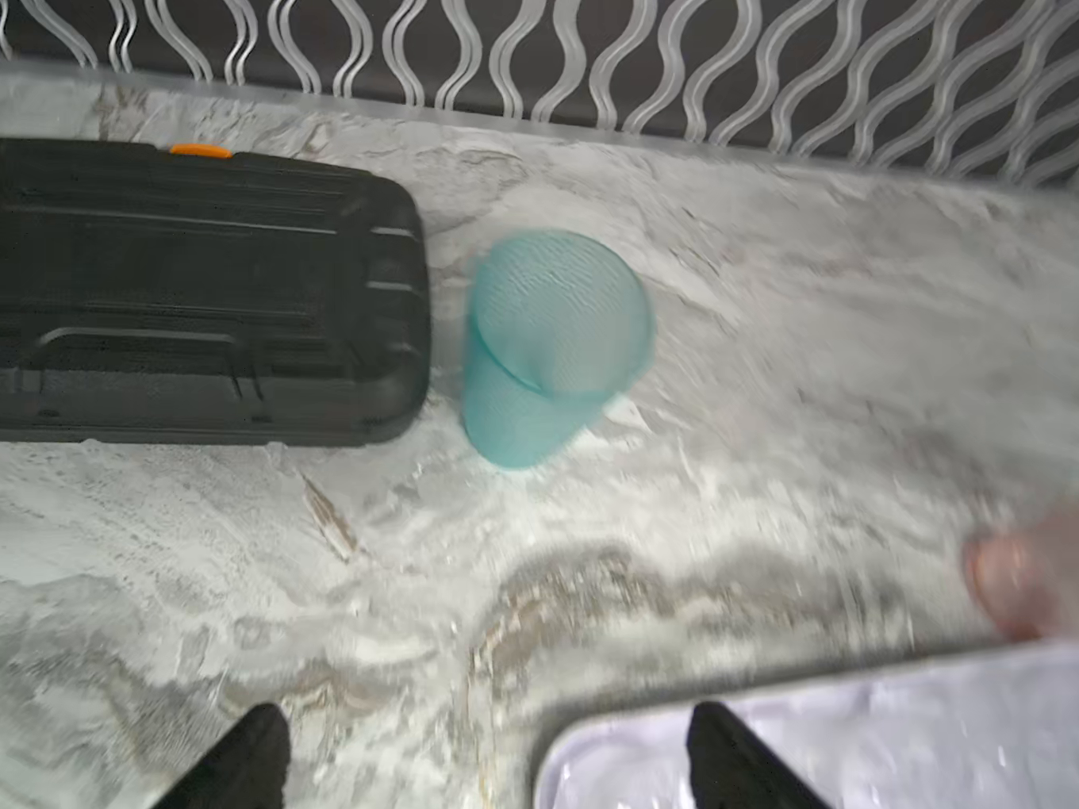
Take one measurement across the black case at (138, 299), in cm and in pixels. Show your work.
Real size ≈ 14.5 cm
Endpoints: (136, 441), (141, 144)
Size in pixels = √((141 - 136)² + (441 - 144)²) = 297 px
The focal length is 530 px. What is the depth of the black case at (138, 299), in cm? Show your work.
Distance from the camera = focal length × real size / size in pixels = 530 × 14.5 / 297 = 25.9 cm
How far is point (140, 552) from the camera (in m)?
0.267
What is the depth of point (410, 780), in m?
0.249
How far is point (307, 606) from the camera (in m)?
0.270
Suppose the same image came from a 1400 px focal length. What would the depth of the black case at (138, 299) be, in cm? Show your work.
Distance from the camera = focal length × real size / size in pixels = 1400 × 14.5 / 297 = 68.4 cm
